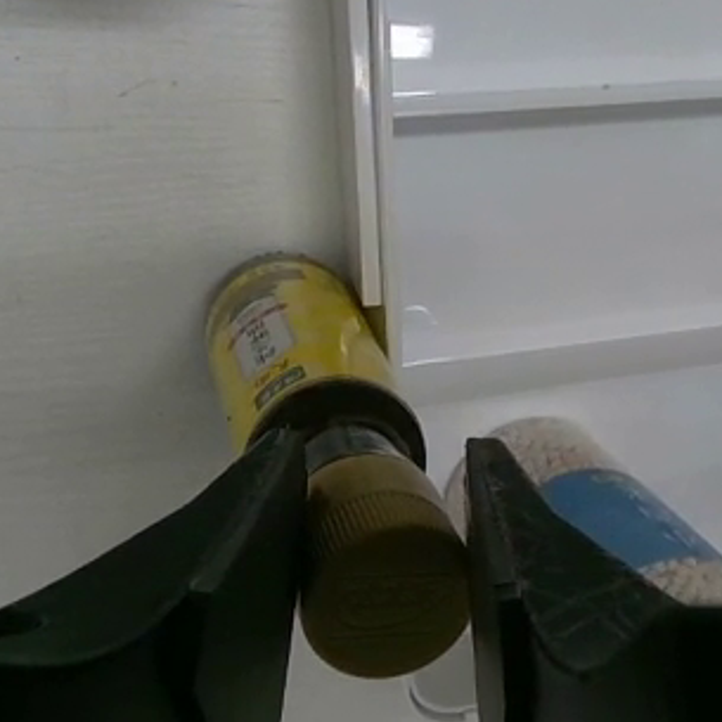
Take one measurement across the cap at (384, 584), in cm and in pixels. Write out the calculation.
Actual span: about 3.3 cm
Endpoints: (384, 455), (384, 675)
Span in the image = 675 - 455 = 220 px
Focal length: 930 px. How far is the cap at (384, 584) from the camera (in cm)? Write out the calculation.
Distance = focal length * actual span / span in the image = 930 * 3.3 / 220 = 13.9 cm
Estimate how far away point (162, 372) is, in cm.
27.4
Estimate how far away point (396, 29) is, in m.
0.25
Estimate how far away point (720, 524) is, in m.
0.34
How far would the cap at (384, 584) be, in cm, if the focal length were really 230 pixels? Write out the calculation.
Distance = focal length * actual span / span in the image = 230 * 3.3 / 220 = 3.5 cm
